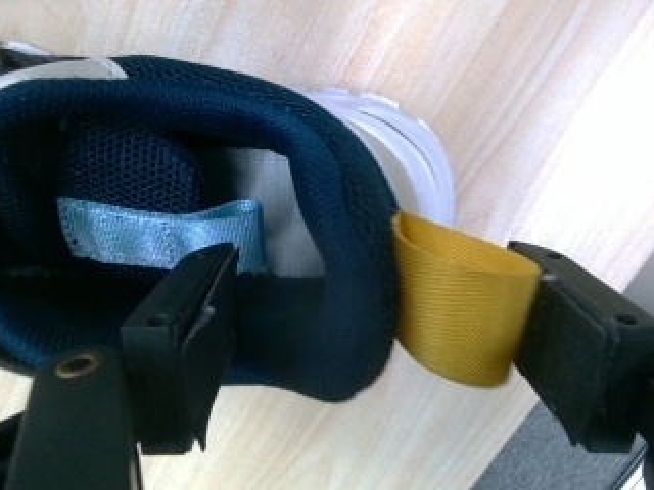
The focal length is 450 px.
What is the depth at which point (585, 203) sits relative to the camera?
0.587 ft

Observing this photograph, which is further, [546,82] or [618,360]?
[546,82]

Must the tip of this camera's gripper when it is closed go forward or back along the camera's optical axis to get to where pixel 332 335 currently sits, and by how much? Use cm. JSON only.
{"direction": "back", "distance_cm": 2.4}

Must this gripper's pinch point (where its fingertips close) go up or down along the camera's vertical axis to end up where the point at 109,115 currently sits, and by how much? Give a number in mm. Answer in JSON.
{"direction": "up", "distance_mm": 36}

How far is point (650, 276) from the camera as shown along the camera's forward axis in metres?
0.30

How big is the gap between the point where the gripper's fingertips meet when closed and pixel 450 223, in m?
0.07

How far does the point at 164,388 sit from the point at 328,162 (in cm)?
4.8

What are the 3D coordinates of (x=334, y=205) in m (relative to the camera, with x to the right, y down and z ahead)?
(0.001, -0.008, 0.084)

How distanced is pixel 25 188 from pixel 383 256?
8.2 centimetres

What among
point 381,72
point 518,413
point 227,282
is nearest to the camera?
point 227,282

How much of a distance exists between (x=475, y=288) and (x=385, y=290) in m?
0.02

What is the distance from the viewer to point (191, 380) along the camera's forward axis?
0.07 m

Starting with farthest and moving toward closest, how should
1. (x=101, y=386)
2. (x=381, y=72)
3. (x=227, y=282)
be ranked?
(x=381, y=72) > (x=227, y=282) > (x=101, y=386)

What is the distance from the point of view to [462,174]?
17.4cm

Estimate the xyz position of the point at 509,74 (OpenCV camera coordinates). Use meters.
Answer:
(0.069, -0.064, 0.166)

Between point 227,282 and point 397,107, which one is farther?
point 397,107

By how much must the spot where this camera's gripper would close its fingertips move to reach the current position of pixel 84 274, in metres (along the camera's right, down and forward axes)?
(-0.074, 0.000, 0.004)

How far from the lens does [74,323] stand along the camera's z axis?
10.1 centimetres

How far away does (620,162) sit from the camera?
17.6cm

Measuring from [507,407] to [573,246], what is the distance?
79 mm

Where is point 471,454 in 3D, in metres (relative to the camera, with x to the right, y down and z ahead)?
(0.068, 0.099, 0.208)

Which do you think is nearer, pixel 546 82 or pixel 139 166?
pixel 139 166

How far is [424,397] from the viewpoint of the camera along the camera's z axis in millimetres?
198

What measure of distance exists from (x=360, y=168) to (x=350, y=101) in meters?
0.08

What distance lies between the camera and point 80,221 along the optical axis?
108 mm

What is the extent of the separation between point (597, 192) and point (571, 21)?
67 mm

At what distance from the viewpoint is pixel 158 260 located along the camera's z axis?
115 millimetres
